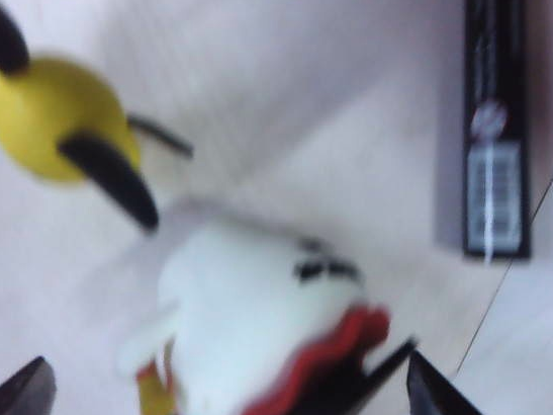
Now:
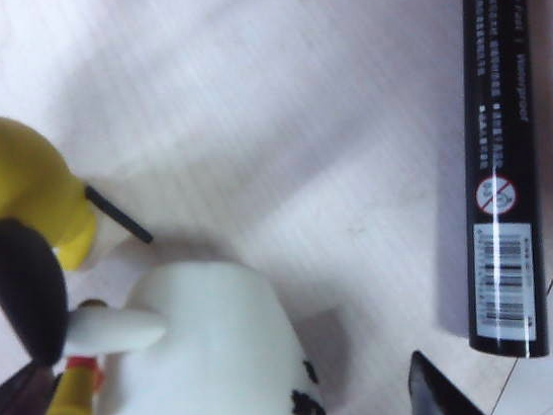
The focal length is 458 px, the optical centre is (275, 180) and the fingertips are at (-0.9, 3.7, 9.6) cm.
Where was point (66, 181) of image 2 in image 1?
[115, 111]
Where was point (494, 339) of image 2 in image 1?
[485, 248]
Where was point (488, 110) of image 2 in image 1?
[484, 43]
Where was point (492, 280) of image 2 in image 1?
[484, 197]
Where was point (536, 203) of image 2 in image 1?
[526, 128]
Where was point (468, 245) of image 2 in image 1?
[463, 168]
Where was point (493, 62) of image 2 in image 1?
out of view
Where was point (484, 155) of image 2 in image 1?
[479, 84]
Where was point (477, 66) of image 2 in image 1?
[475, 3]
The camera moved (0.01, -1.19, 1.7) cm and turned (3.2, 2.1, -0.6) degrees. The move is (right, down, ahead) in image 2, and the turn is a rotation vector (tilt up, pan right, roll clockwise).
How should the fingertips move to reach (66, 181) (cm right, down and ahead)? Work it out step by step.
Same point in image 1: (115, 111)
Lens distortion: small
Without the rotation = (115, 111) rotated by (-3.2, -2.1, 0.6) degrees = (98, 134)
Disparity in y = 134 - 181 = -47 px
Pixels from centre = 134 - 180 = -46 px
Depth = (focal length × move down - pixels from centre × move ahead) / disparity = (458 × (-1.19) - (-46) × 1.7) / (-47) = (-545.02 - (-78.2)) / (-47) = -466.82 / (-47) = 9.9 cm
Right of the camera = (x - centre x) × depth / focal length = (66 - 275) × 9.9 / 458 = -4.5 cm
Down from the camera = (y - centre y) × depth / focal length = (181 - 180) × 9.9 / 458 = 0.0 cm
Offset = (right, down, depth) - fingertips = (-4.5, 0.0, 9.9) - (-0.9, 3.7, 9.6) = (-3.6, -3.7, 0.3) cm
Between the fingers? no
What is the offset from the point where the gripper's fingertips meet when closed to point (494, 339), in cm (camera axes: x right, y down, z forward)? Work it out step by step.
Same point in image 1: (485, 248)
Lens distortion: small
Without the rotation = (485, 248) rotated by (-3.2, -2.1, 0.6) degrees = (466, 275)
Disparity in y = 275 - 339 = -64 px
Pixels from centre = 275 - 180 = 95 px
Depth = (focal length × move down - pixels from centre × move ahead) / disparity = (458 × (-1.19) - 95 × 1.7) / (-64) = (-545.02 - 161.5) / (-64) = -706.52 / (-64) = 11.0 cm
Right of the camera = (x - centre x) × depth / focal length = (494 - 275) × 11.0 / 458 = 5.3 cm
Down from the camera = (y - centre y) × depth / focal length = (339 - 180) × 11.0 / 458 = 3.8 cm
Offset = (right, down, depth) - fingertips = (5.3, 3.8, 11.0) - (-0.9, 3.7, 9.6) = (6.2, 0.1, 1.4) cm
Between the fingers? no
